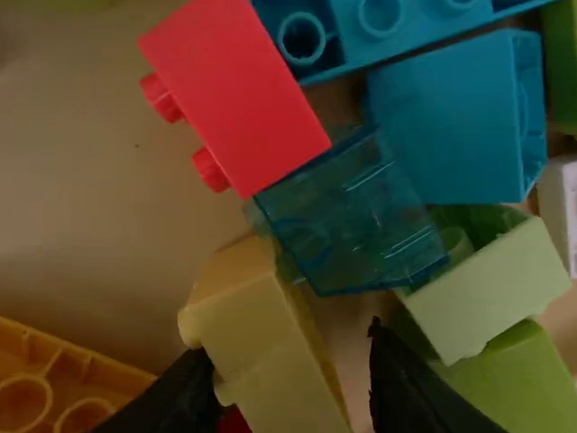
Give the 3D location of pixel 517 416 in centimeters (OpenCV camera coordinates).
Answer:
(5.2, 4.6, 8.2)

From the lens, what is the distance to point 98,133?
0.089m

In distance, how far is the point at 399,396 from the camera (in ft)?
0.232

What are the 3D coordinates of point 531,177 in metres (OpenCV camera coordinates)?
(0.051, -0.009, 0.076)

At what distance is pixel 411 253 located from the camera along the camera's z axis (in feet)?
0.239

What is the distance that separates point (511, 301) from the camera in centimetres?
7.2

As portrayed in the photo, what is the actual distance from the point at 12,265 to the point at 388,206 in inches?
3.97

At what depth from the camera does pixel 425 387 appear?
0.205 ft

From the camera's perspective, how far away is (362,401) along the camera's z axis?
11.2 centimetres

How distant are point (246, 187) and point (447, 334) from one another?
0.167 feet

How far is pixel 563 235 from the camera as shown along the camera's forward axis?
93mm

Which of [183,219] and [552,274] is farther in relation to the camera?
[183,219]

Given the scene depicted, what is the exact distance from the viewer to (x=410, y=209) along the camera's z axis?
0.235ft

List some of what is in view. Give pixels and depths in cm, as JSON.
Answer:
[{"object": "yellow block", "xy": [265, 347], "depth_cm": 7.0}]

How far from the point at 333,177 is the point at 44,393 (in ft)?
0.285

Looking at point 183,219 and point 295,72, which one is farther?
point 183,219

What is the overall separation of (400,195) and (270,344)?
0.130ft
